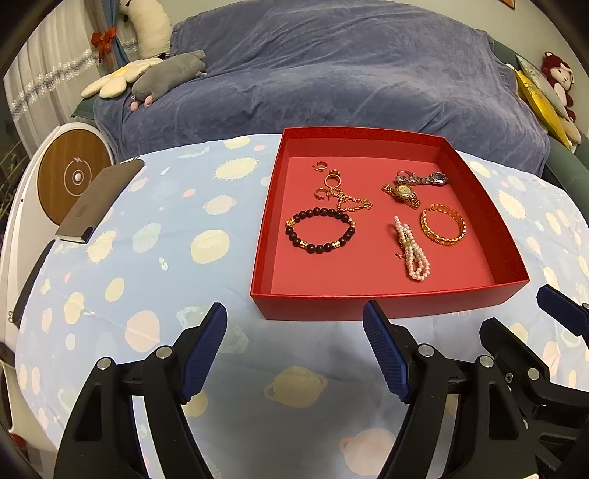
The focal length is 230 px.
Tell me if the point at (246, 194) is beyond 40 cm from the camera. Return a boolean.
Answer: false
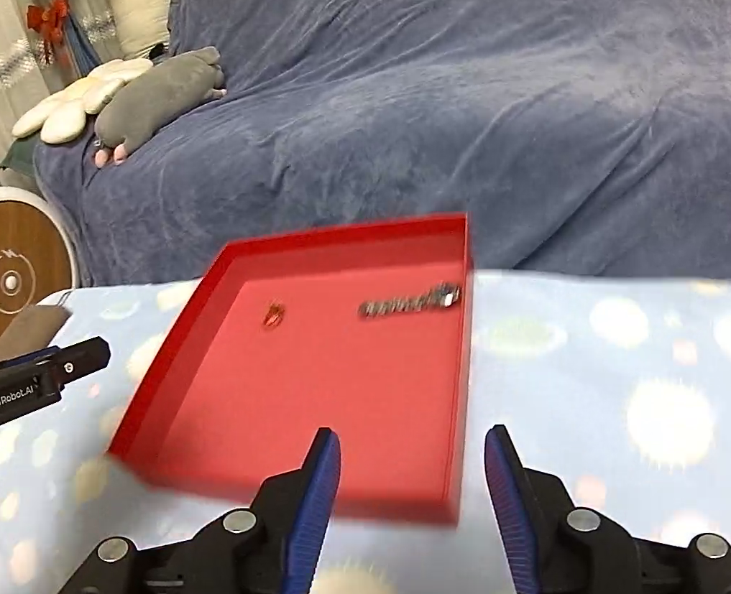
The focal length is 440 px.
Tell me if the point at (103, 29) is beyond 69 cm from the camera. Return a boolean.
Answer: true
